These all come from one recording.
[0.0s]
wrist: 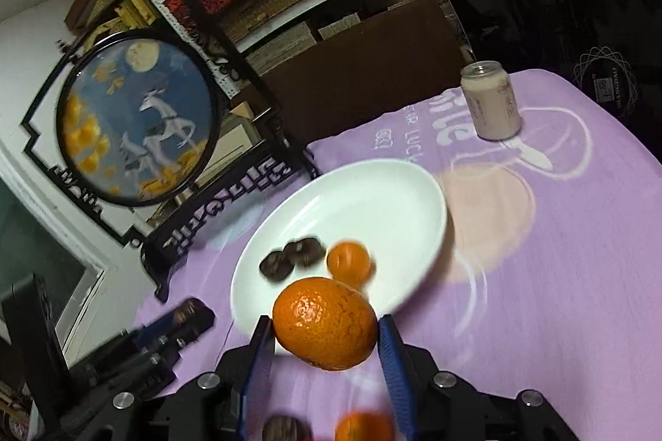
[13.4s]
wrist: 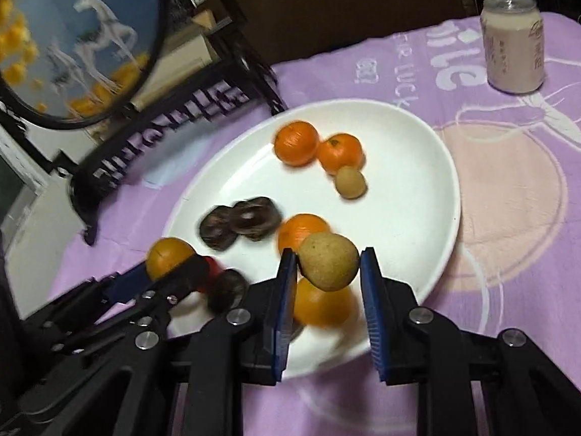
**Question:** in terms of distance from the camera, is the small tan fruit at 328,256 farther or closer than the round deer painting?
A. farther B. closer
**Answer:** B

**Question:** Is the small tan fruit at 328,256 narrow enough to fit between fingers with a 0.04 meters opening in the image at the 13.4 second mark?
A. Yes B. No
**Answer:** A

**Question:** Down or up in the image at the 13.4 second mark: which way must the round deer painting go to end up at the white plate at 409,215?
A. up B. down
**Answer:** B

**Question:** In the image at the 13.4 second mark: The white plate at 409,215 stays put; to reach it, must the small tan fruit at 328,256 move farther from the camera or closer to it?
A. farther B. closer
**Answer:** A

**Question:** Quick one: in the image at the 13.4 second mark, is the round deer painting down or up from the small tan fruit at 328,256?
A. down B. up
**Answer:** B

